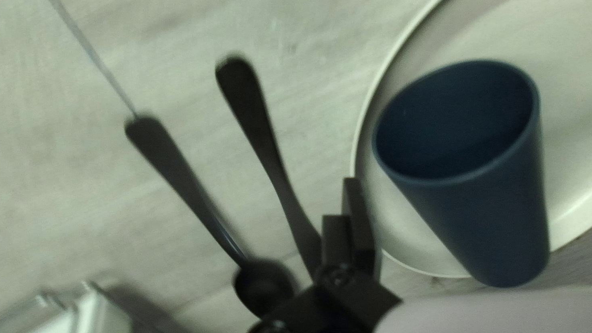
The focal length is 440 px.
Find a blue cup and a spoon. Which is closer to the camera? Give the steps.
Blue cup: pixel (456, 138), depth ≈ 29.6 cm
Spoon: pixel (264, 284), depth ≈ 33.1 cm
Compare the depths: 29.6 < 33.1
Closer to the camera: blue cup
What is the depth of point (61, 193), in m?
0.260
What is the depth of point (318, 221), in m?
0.321
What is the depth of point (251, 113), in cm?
25.9
